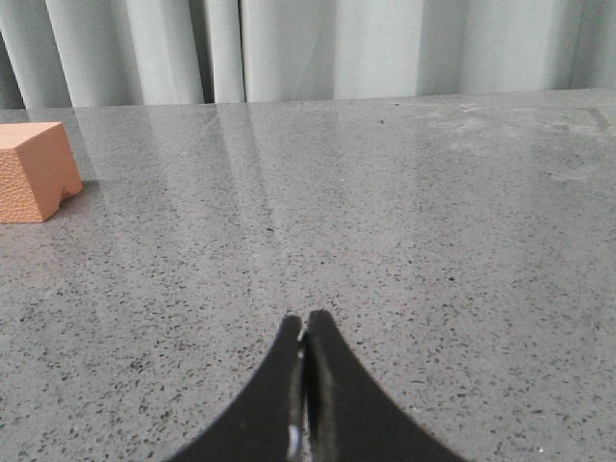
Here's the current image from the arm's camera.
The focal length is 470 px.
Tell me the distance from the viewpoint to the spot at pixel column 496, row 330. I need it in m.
Around 0.227 metres.
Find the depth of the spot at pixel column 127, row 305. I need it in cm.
The camera is 26.3 centimetres from the spot at pixel column 127, row 305.
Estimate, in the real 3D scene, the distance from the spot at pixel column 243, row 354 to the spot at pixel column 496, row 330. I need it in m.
It's about 0.121 metres.
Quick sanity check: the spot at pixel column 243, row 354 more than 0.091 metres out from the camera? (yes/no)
Yes.
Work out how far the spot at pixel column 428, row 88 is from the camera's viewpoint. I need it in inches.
I'd estimate 24.7 inches.
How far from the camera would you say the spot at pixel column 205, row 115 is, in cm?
The camera is 60.6 centimetres from the spot at pixel column 205, row 115.
